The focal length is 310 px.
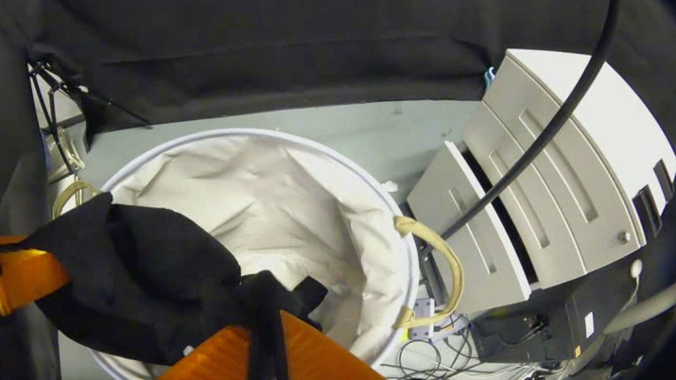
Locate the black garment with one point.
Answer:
(136, 285)

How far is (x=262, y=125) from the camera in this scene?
0.989m

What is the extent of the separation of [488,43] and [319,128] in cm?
86.7

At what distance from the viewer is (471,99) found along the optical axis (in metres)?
1.326

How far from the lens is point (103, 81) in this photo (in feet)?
2.283

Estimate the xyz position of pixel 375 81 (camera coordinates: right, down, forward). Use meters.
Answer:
(0.165, -0.469, 1.112)

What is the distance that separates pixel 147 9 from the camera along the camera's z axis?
22.15 inches

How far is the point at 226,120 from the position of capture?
97.4 cm

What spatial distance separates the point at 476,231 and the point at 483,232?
2.5 cm

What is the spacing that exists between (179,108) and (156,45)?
0.947 ft

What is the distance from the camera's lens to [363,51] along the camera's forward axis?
0.968 metres

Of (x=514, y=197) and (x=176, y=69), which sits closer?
(x=514, y=197)

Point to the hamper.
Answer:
[278,211]

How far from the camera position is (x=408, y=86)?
3.833 ft

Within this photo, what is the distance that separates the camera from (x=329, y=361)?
100 mm

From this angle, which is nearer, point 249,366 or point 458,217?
point 249,366

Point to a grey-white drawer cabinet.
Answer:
[543,181]

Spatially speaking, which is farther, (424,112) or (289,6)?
(424,112)

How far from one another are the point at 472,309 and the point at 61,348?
1.208m

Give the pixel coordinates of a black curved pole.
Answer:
(564,109)

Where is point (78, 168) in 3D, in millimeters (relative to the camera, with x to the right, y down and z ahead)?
(-874, -78, 757)
